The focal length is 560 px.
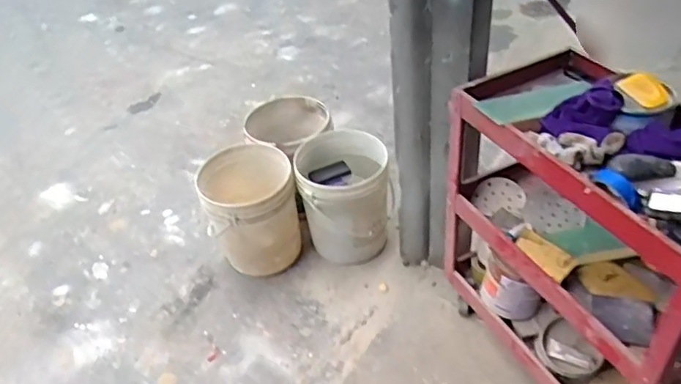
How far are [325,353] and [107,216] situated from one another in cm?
101.4

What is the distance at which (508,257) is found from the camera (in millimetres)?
1296

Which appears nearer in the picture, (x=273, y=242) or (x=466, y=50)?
(x=466, y=50)

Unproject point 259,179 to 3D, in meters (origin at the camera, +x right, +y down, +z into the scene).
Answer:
(-0.239, -0.036, 1.671)

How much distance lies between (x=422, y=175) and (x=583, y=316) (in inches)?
24.09

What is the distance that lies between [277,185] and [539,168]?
0.80m

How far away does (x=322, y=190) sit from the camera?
1.66 m

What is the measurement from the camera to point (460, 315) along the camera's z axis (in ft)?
5.42

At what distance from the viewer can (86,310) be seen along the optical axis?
1.80 metres

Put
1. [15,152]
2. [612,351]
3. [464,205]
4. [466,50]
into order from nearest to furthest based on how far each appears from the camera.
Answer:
[612,351], [466,50], [464,205], [15,152]

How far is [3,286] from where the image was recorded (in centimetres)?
188.4

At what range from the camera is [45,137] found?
2.40 m

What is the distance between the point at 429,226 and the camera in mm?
1720

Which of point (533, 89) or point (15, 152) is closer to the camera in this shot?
point (533, 89)

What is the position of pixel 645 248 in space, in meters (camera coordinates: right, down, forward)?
(0.499, 0.092, 0.924)

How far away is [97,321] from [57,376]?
193 millimetres

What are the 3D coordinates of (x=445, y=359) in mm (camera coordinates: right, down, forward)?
(292, 465, 1570)

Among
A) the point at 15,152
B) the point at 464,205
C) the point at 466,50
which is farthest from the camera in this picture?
the point at 15,152

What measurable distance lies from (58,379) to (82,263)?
1.427 ft

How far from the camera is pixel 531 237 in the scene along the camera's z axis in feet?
4.17

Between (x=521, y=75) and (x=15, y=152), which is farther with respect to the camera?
(x=15, y=152)

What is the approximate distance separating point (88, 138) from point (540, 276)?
195.2cm

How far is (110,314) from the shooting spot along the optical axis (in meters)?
1.79
